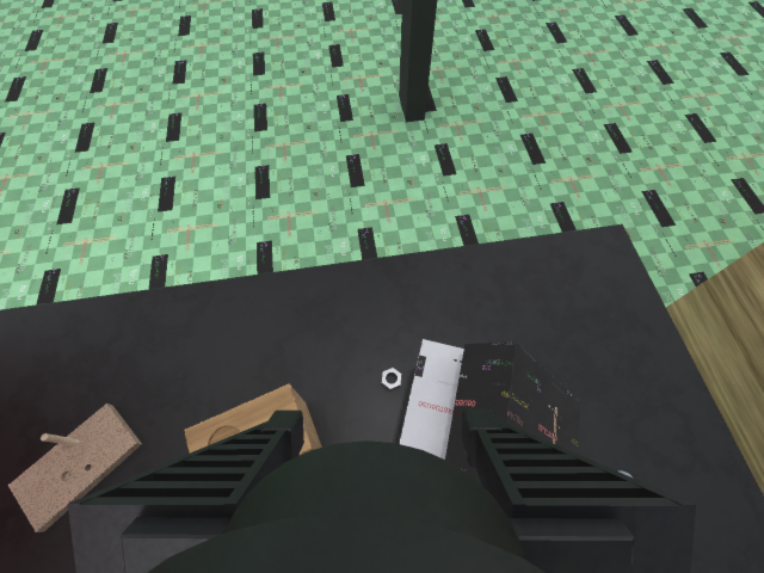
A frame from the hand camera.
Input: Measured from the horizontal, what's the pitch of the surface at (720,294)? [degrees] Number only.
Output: 90
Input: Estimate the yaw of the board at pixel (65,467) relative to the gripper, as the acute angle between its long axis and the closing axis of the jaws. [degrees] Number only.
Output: 47
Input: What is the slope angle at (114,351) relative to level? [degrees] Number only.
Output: 0
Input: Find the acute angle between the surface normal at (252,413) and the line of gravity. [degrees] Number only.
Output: 0
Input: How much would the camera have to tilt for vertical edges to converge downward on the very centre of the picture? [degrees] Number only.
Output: 27
